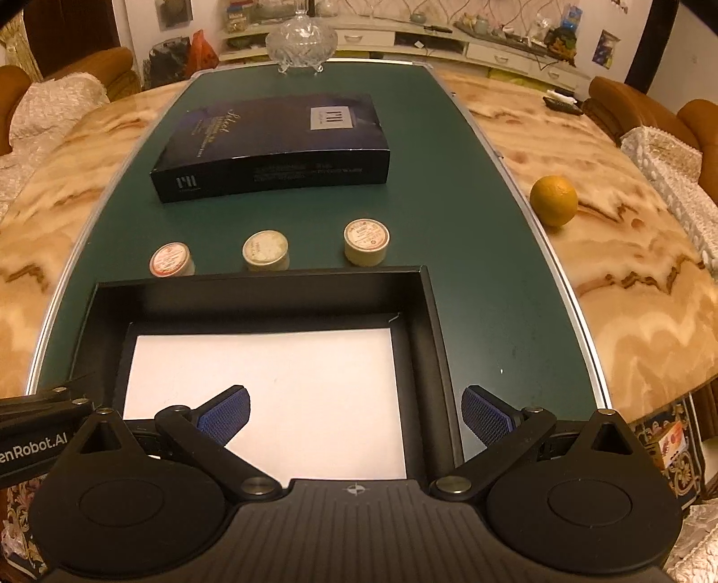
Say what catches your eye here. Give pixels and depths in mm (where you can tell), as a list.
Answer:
- dark lid box (274,143): 332 mm
- glass lidded bowl (300,41)
- open black box (430,323): 215 mm
- orange (553,199): 337 mm
- green mat (484,278): 309 mm

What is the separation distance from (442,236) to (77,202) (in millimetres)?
539

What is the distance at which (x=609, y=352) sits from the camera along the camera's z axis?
28.6cm

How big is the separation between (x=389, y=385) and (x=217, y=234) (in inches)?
9.01

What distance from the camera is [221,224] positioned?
33.0 centimetres

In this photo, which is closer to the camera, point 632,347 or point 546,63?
point 632,347

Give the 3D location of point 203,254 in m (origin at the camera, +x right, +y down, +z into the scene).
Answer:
(-0.153, -0.054, 0.308)

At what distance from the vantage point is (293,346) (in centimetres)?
26.1

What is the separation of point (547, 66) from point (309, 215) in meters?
2.311

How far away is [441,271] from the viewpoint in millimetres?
310

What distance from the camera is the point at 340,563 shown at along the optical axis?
38 millimetres

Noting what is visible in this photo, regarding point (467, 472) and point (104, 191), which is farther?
point (104, 191)

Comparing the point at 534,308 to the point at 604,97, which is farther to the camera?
the point at 604,97

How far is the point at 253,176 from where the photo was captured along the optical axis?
13.38 inches

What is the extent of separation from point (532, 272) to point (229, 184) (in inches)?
13.58

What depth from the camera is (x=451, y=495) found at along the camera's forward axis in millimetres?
54

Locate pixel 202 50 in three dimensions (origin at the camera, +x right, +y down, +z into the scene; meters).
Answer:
(-0.917, -1.546, 1.396)

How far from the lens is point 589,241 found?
14.68 inches
